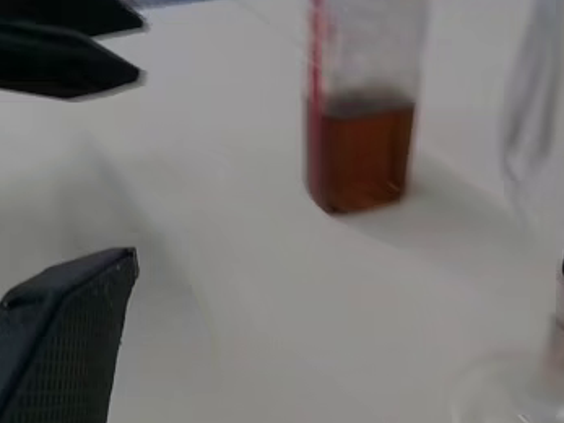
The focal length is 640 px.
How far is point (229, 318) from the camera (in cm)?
30.2
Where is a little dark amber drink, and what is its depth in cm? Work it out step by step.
Location: (358, 132)
Opposite edges: (308, 151), (410, 151)
Apparent size = 410 - 308 = 102 px
True size ≈ 6.0 cm
Distance = focal length · true size / apparent size = 640 · 6.0 / 102 = 37.6 cm
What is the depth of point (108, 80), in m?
0.274
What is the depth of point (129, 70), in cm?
27.8
